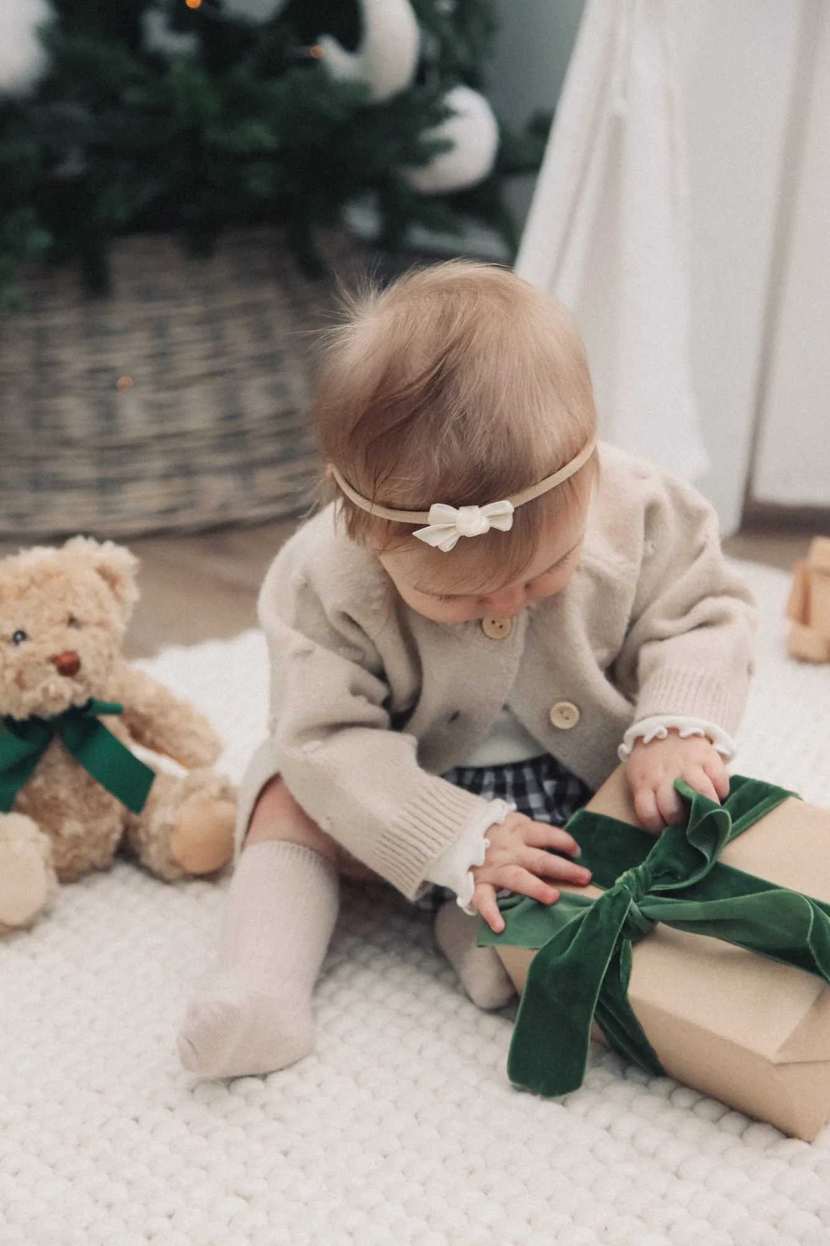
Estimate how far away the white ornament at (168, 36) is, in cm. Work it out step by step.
Edges: (143, 15), (193, 55)
Real size ≈ 10.5 cm
Apparent size = √((193 - 143)² + (55 - 15)²) = 64 px
Focal length ≈ 1250 px
Distance = focal length · real size / apparent size = 1250 · 10.5 / 64 = 205.1 cm
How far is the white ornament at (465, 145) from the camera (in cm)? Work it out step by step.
Edges: (479, 93), (424, 194)
Real size ≈ 14.8 cm
Apparent size = √((479 - 424)² + (194 - 93)²) = 115 px
Distance = focal length · real size / apparent size = 1250 · 14.8 / 115 = 160.9 cm
